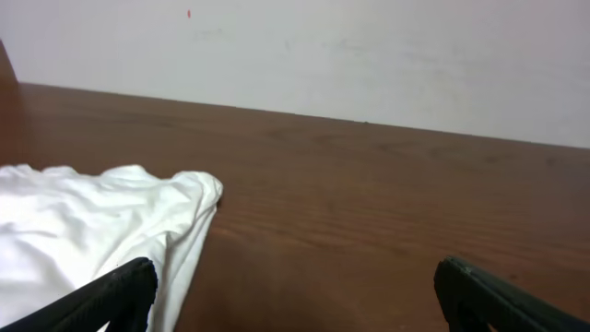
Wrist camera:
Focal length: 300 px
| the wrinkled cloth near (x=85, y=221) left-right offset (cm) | 18.5 left |
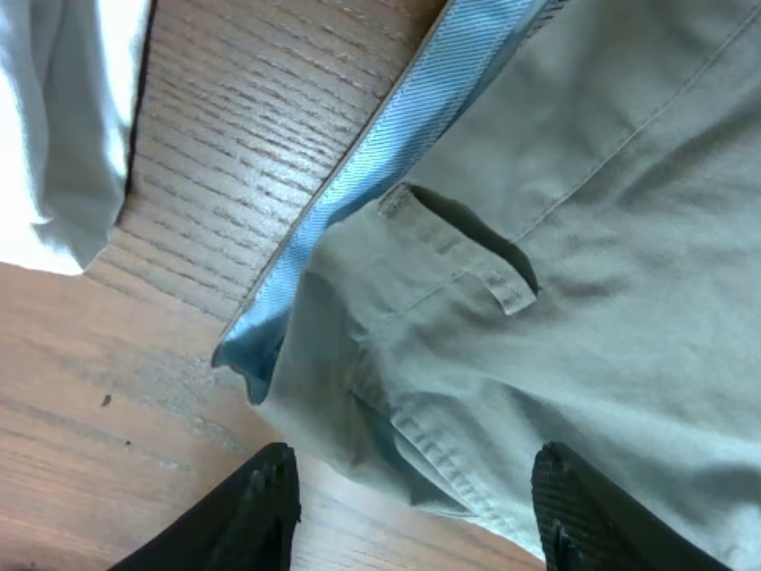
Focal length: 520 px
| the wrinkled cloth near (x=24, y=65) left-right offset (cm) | 8.0 left |
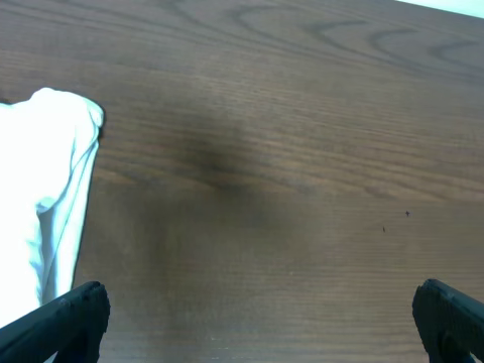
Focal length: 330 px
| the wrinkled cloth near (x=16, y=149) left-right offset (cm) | 20.1 left |
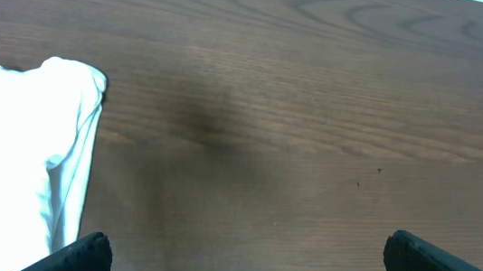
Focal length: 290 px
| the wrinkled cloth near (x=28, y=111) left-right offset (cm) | 20.1 left |
